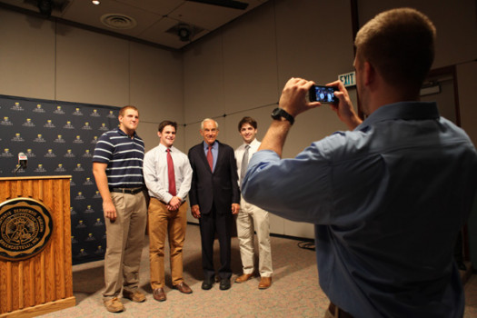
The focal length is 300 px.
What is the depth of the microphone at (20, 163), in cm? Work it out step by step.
Opposite edges: (21, 152), (15, 175)
True span across the line of sight ≈ 24.2 cm
Span in pixels = √((21 − 15)² + (175 − 152)²) = 24 px
Distance = focal length × true span / span in pixels = 300 × 24.2 / 24 = 302.5 cm
